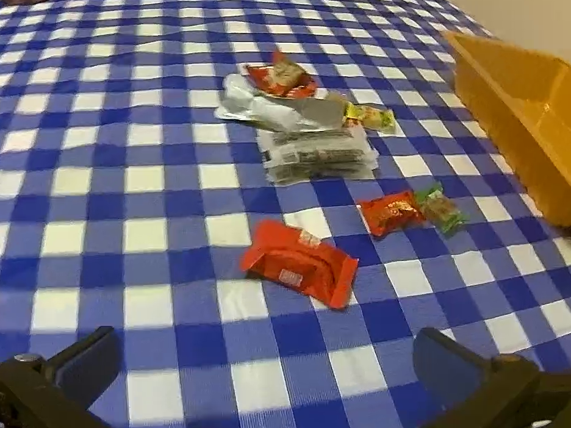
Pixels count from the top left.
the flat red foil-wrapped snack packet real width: 3 centimeters.
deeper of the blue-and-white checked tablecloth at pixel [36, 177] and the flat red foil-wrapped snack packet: The blue-and-white checked tablecloth.
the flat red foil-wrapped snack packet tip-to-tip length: 7 centimeters.
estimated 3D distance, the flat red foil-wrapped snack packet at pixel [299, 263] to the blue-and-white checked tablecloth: 21 centimeters.
